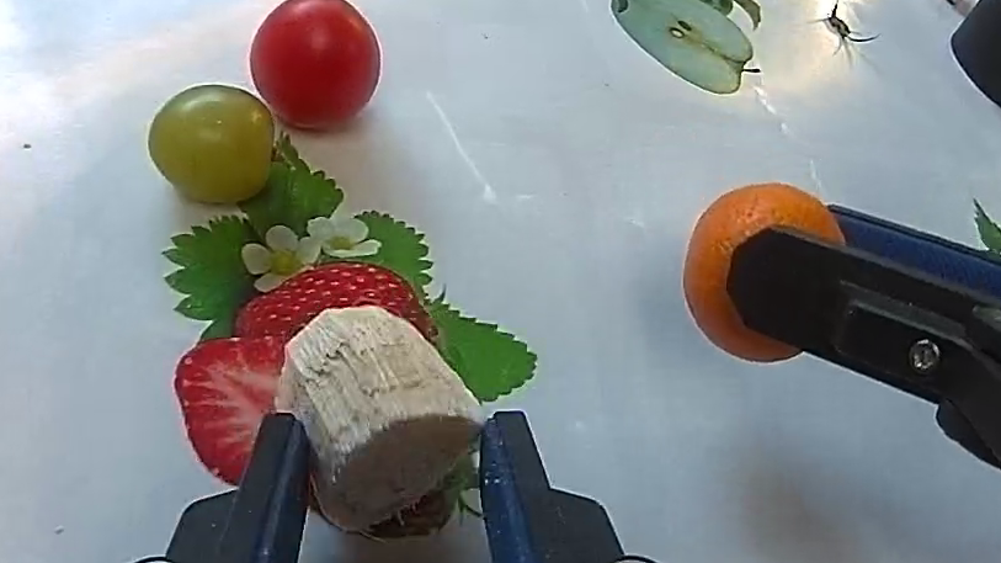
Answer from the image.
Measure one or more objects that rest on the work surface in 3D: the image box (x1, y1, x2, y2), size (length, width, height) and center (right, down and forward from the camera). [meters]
- green cherry tomato: [148, 85, 275, 205], [0.025, 0.019, 0.022], [-0.062, -0.027, 0.155] m

